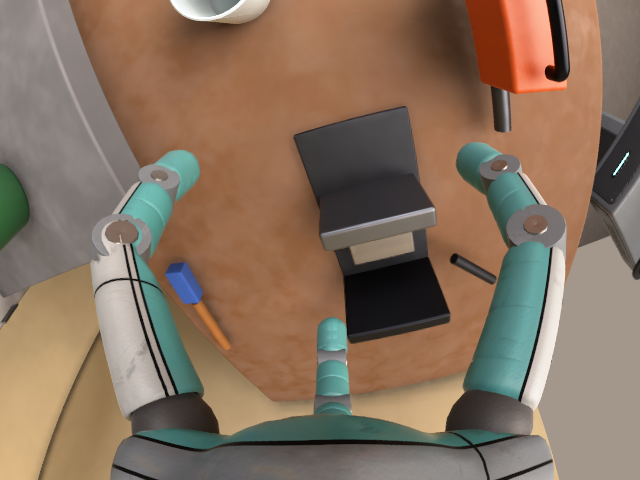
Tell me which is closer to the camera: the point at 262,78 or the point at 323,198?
the point at 262,78

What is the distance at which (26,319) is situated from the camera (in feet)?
2.119

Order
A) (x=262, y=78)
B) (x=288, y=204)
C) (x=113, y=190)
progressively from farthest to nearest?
1. (x=288, y=204)
2. (x=262, y=78)
3. (x=113, y=190)

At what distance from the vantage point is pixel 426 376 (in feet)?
1.637

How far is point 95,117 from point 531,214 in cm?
25.5

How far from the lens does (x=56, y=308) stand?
2.616 ft

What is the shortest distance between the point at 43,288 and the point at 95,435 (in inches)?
23.22

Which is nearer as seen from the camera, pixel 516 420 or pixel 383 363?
pixel 516 420

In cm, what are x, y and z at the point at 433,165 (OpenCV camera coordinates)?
(10.6, -6.9, 25.2)

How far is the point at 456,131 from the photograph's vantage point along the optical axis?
0.231 m

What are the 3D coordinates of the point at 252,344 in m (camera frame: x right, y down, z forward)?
(-0.106, 0.164, 0.429)

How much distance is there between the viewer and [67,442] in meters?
0.551

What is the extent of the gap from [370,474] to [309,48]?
0.244m

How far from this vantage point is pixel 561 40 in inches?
3.59

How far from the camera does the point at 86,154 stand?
0.530 ft

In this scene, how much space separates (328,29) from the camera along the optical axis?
0.185 metres

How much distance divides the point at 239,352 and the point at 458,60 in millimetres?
489

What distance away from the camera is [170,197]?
0.301 ft

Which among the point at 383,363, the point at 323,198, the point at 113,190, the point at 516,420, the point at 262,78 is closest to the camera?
the point at 516,420

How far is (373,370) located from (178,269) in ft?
1.194

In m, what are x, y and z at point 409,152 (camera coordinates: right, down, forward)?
(0.079, -0.077, 0.241)

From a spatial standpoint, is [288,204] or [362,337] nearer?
[362,337]

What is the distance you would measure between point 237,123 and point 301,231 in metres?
0.125
